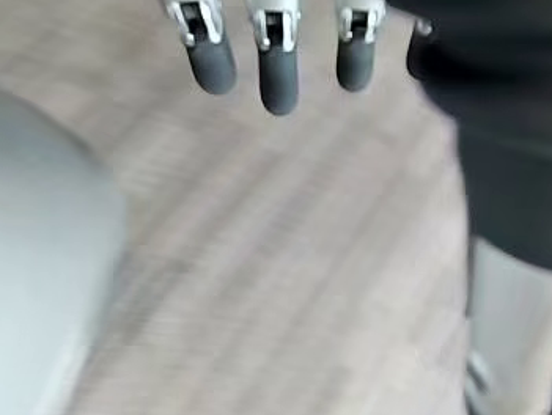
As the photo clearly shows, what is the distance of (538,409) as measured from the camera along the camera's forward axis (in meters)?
0.08

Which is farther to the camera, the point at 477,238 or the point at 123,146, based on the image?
the point at 123,146

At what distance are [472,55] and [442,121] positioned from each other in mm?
822

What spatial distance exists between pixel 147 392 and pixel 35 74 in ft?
1.32

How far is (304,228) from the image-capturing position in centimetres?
71.9

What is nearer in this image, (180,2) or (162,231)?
(180,2)

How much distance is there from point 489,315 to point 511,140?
1.32 inches

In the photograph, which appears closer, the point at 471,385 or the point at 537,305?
the point at 537,305

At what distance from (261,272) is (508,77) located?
25.39 inches

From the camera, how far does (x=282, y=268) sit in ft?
2.32

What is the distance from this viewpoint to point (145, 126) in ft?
1.98

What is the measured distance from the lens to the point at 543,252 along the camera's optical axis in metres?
0.07

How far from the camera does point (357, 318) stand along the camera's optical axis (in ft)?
2.55

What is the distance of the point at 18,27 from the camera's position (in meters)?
0.54

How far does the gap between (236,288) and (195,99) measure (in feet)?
0.86

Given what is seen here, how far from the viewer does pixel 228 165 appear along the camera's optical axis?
0.66m

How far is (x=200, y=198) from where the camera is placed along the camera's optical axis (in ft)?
2.11

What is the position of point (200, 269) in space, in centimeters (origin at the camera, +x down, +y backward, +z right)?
(8.2, -65.3, -9.8)

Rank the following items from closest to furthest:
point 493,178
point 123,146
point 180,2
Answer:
point 493,178 < point 180,2 < point 123,146

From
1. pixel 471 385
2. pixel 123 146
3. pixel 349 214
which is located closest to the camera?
pixel 471 385

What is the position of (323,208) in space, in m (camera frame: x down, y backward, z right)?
(0.001, -0.730, 0.075)

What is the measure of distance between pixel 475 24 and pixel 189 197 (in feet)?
1.95

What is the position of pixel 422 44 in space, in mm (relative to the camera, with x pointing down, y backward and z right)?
(-26, -72, 23)
